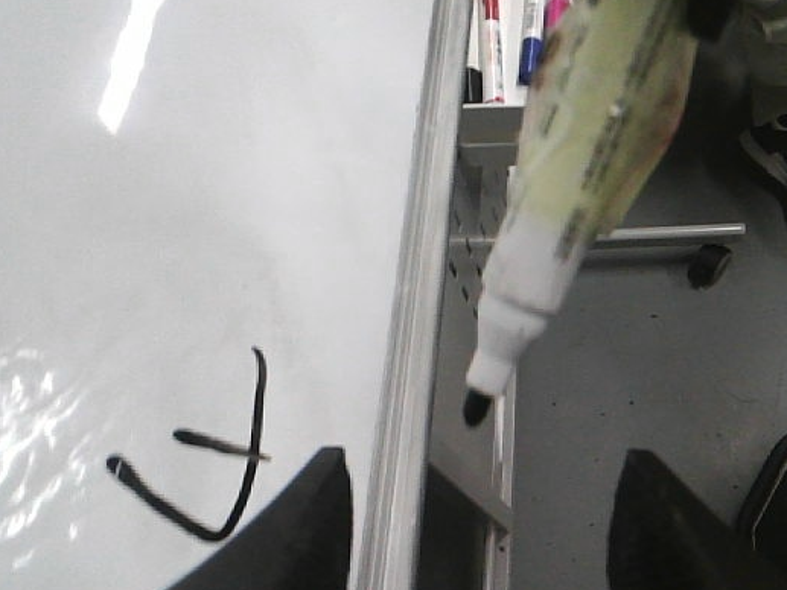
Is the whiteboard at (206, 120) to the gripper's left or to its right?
Going by the photo, left.
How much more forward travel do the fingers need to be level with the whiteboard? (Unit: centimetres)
That'd be 15.8 centimetres.
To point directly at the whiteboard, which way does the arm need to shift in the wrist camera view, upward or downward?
In the picture, up.
